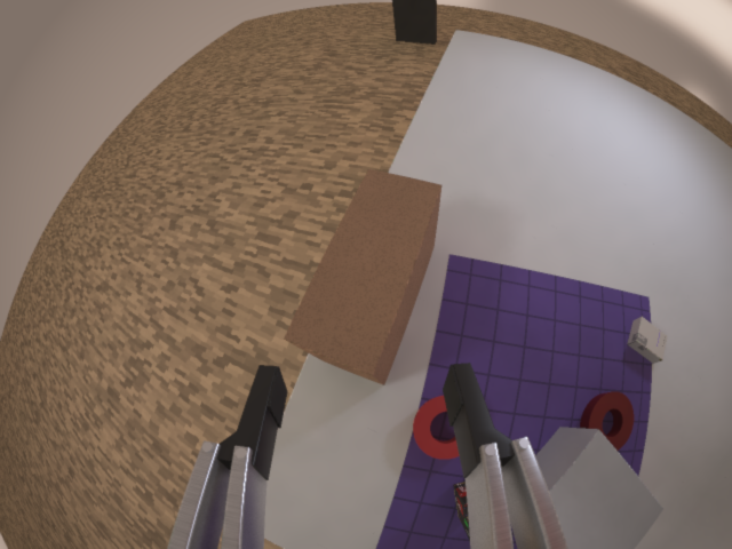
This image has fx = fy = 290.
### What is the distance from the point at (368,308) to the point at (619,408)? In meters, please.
0.301

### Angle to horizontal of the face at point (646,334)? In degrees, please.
0

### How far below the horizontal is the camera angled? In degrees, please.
64

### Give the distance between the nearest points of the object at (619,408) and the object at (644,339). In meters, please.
0.067

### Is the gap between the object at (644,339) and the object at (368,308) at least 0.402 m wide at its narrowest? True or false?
False.

